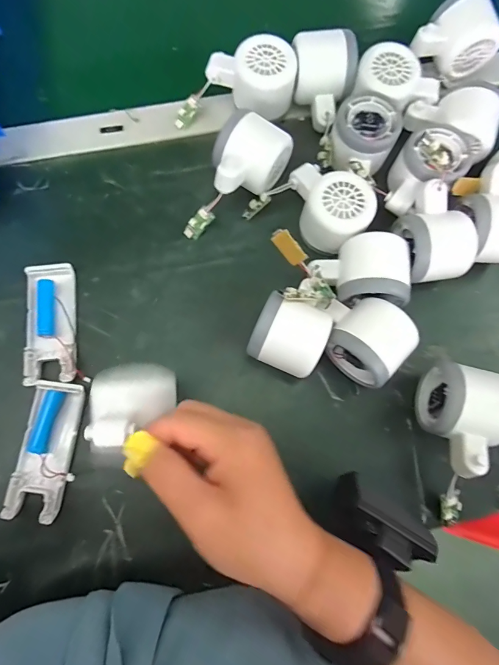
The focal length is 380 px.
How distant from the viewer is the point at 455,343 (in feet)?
1.142

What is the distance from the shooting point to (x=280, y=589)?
194 millimetres

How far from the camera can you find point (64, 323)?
0.334 meters

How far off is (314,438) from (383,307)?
0.406 feet

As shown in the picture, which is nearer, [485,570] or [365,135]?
[365,135]

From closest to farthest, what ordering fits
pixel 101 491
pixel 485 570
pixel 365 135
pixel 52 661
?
pixel 52 661 → pixel 101 491 → pixel 365 135 → pixel 485 570

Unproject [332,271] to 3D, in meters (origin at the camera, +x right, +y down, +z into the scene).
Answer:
(0.072, -0.053, 0.330)

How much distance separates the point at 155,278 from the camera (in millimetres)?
352

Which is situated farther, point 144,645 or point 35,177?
point 35,177

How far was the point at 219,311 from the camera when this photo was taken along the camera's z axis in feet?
1.135

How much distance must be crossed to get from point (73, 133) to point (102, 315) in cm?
19.0

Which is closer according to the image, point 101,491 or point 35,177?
point 101,491

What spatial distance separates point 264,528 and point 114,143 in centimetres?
37.4

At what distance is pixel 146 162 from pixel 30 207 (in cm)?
11.8

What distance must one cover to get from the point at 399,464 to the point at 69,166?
41.3cm

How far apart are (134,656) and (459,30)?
1.872 ft

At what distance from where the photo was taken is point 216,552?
0.192 meters

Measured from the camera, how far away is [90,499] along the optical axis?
0.308 m

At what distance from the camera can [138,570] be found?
289 millimetres

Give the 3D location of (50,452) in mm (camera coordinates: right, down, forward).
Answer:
(-160, 96, 305)

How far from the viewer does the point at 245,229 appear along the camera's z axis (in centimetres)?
36.5

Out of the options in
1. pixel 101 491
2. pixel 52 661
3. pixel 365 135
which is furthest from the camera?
pixel 365 135

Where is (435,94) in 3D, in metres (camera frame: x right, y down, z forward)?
(0.180, -0.230, 0.367)
